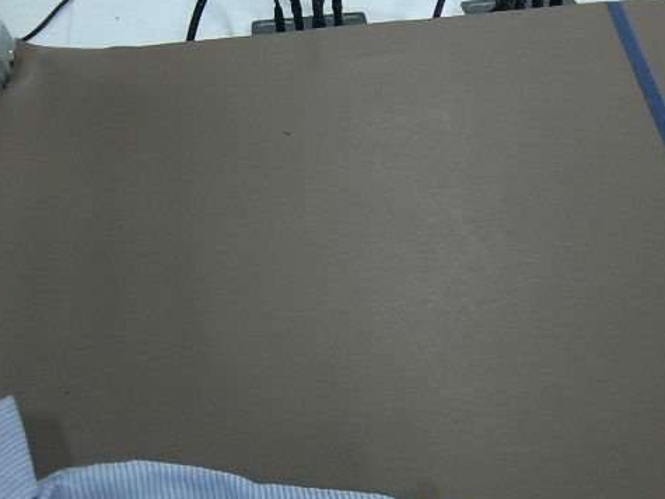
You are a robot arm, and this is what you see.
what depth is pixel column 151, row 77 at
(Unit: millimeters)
393 mm
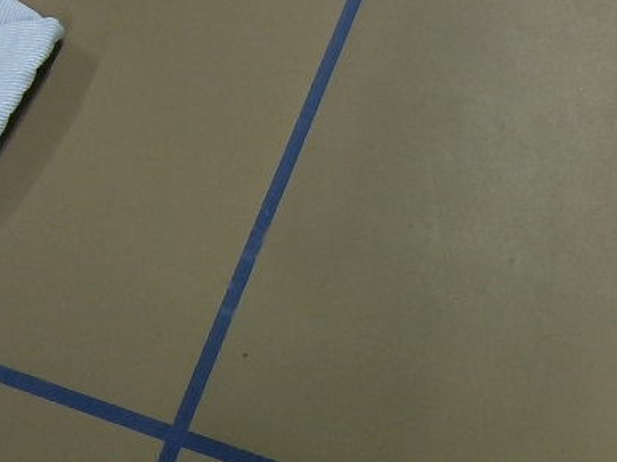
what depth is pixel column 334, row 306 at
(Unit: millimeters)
449 mm
